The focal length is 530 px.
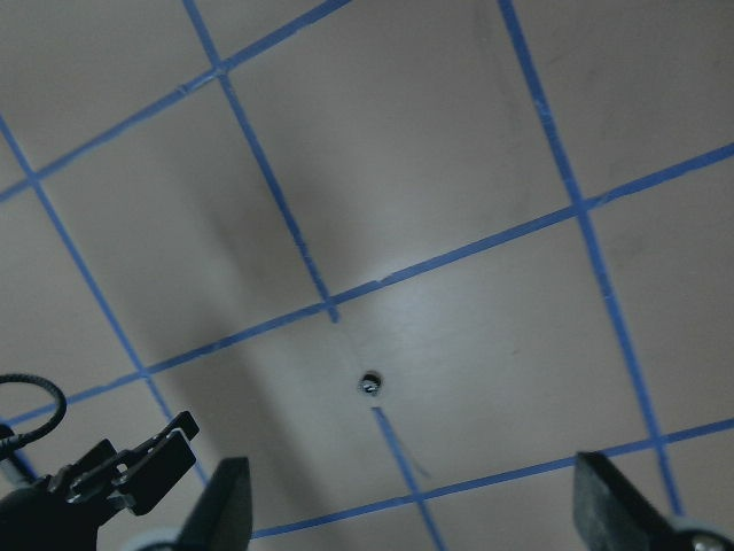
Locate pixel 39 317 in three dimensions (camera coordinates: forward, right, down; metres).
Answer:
(0.613, -0.380, 0.048)

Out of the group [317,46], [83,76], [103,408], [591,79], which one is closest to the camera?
[591,79]

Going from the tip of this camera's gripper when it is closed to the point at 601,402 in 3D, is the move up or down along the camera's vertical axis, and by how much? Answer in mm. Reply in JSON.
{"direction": "down", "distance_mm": 62}

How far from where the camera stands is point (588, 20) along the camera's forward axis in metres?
0.41

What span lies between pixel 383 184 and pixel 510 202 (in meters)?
0.11

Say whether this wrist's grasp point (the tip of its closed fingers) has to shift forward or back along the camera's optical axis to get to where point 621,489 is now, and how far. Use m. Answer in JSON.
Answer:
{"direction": "back", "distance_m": 0.038}

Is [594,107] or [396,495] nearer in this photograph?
[594,107]

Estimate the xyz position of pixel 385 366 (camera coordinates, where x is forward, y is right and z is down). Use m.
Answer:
(0.540, 0.017, 0.092)

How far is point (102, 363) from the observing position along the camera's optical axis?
0.61 metres

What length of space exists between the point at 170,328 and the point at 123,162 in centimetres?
18.0

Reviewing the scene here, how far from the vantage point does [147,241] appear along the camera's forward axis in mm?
552

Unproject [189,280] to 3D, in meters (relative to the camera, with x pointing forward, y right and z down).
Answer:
(0.556, -0.187, 0.005)

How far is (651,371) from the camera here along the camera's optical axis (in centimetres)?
48.5

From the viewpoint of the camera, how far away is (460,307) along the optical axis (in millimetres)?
504

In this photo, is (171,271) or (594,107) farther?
(171,271)

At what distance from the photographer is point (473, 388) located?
52.8 centimetres

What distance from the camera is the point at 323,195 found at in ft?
1.63

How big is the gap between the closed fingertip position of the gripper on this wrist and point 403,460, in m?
0.43

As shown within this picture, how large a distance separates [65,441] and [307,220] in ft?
1.46

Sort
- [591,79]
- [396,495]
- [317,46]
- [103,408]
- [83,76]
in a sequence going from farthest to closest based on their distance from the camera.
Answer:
1. [103,408]
2. [396,495]
3. [83,76]
4. [317,46]
5. [591,79]

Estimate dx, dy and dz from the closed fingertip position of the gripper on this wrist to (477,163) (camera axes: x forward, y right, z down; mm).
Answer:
(299, 81, -154)

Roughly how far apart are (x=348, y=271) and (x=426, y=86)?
0.597ft

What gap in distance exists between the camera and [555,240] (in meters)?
0.47

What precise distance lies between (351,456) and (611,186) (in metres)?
0.38

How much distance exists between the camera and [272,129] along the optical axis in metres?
0.49

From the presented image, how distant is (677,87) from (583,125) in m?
0.07

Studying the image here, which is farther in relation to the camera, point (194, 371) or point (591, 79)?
point (194, 371)
